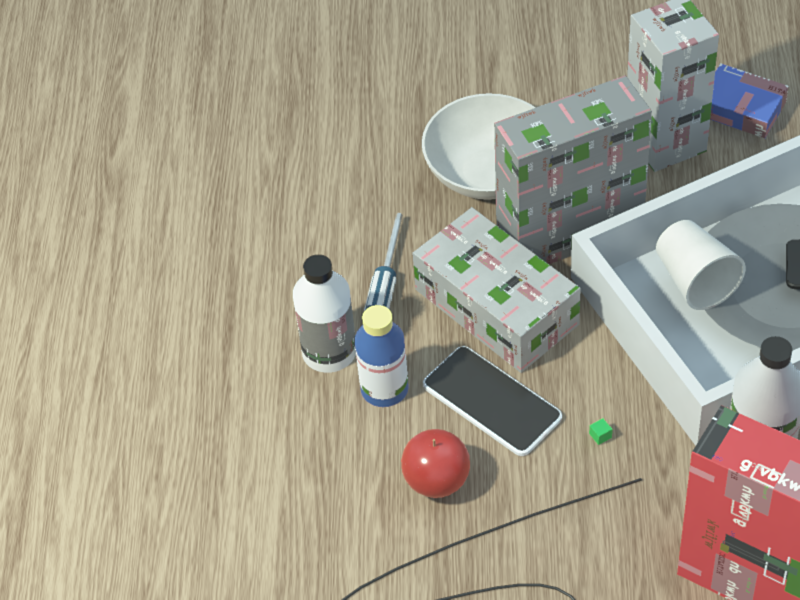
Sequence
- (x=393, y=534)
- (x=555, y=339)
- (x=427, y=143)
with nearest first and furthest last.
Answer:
(x=393, y=534)
(x=555, y=339)
(x=427, y=143)

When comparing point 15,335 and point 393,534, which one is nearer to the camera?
point 393,534

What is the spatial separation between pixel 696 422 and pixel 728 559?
0.185 meters

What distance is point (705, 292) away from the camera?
6.850 feet

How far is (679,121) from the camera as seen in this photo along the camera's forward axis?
2.182 meters

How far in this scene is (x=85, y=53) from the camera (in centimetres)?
240.7

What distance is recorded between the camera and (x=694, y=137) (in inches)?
87.29

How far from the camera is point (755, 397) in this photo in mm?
1847

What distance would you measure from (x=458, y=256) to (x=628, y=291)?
19.1cm

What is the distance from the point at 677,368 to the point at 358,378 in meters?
0.347

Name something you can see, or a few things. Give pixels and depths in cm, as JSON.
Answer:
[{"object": "block", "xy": [600, 431], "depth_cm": 199.4}, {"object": "cup", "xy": [699, 264], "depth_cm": 202.9}]

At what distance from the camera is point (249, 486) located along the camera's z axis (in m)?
1.996

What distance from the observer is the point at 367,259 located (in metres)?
2.176

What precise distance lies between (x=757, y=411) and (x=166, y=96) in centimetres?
88.4

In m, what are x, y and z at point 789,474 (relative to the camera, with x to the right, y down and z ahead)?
(0.348, 0.156, 1.710)

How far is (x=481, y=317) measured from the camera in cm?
205.8

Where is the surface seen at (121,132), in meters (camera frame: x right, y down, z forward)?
(-0.338, -0.203, 2.320)

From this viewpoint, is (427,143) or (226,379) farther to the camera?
(427,143)
